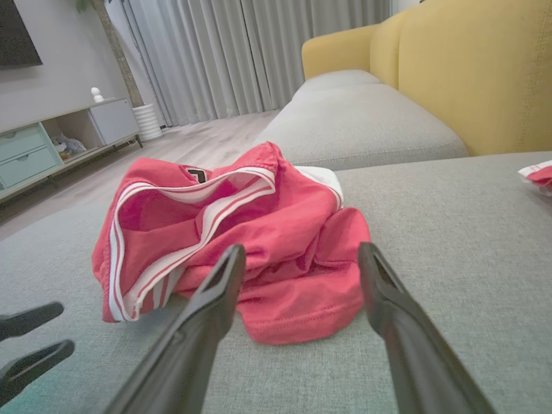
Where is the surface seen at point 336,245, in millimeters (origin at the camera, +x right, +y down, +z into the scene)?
(49, 31, 224)

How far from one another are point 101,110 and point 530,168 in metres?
3.024

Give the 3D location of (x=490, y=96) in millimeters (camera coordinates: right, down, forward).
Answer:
(442, -230, 561)

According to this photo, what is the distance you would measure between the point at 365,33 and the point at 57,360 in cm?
295.1

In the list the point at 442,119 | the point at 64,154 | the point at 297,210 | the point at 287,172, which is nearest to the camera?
the point at 297,210

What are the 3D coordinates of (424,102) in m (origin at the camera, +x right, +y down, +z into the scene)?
(0.539, -0.381, 1.018)

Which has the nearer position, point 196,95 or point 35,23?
point 35,23

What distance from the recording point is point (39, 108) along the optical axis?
2.440 meters

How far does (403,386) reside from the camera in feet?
0.196

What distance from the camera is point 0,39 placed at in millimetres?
2110

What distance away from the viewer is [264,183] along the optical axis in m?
0.258

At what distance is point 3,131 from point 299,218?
2375mm

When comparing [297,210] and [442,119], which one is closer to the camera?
[297,210]

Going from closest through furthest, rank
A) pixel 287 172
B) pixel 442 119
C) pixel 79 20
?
1. pixel 287 172
2. pixel 442 119
3. pixel 79 20

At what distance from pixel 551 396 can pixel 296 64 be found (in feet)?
12.405

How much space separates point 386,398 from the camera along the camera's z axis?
0.471ft

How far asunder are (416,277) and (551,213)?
0.532 ft

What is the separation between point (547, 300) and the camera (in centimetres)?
16.7

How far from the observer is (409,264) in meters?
0.220

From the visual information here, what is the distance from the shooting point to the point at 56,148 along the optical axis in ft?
7.601

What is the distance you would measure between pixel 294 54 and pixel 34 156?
8.954 ft

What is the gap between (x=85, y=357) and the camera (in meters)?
0.215

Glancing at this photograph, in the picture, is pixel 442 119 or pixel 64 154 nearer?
pixel 442 119
